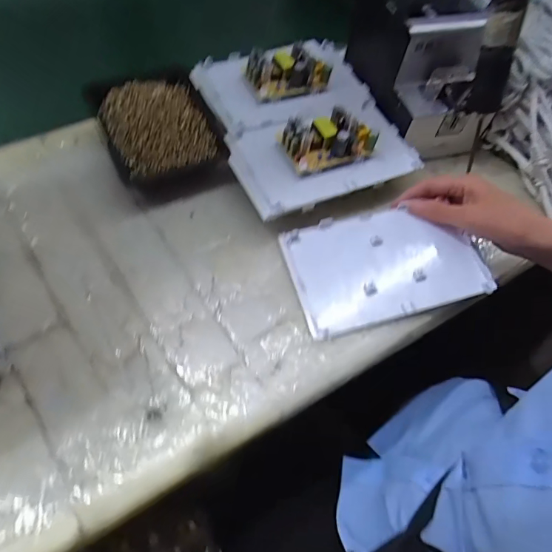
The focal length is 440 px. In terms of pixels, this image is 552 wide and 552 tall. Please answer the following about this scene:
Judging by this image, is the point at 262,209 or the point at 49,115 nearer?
the point at 262,209

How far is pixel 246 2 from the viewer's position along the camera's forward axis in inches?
35.64

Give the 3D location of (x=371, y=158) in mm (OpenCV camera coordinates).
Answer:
(106, -130, 482)

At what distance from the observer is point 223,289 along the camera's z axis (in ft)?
1.431

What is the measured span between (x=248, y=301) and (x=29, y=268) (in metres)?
0.220

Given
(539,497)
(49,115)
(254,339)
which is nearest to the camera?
(539,497)

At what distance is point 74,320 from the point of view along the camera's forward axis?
0.406 metres

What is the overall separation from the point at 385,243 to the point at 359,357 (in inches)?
5.03

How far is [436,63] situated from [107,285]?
0.442 metres

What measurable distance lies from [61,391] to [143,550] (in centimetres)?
23.1

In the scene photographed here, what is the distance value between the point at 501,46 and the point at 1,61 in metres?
0.951

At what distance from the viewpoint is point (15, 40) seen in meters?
0.876

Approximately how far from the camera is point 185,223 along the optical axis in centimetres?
48.1

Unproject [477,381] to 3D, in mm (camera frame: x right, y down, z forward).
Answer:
(253, 132, 548)

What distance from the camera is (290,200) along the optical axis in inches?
17.51

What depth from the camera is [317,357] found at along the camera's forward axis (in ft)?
1.345

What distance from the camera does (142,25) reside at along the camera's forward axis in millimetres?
882

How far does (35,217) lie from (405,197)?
39.3 centimetres

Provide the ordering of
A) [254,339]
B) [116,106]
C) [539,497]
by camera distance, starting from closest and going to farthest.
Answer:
[539,497], [254,339], [116,106]

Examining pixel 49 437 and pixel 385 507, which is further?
pixel 385 507

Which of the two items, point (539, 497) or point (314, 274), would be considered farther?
point (314, 274)

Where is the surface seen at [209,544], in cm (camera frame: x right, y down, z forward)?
(-7.5, 30.6, 49.7)

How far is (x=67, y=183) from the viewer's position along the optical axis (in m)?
0.483
